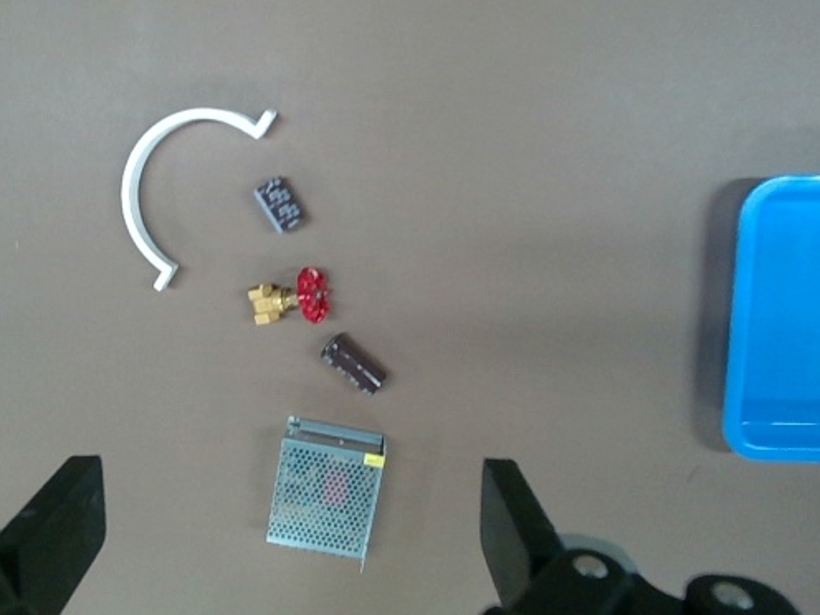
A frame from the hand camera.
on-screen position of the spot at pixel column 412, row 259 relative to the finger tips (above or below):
above
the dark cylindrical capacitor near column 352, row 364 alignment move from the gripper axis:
2.9 centimetres to the right and 8.4 centimetres down
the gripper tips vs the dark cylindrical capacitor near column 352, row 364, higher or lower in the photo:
lower
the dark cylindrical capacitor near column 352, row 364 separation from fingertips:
44.8 centimetres
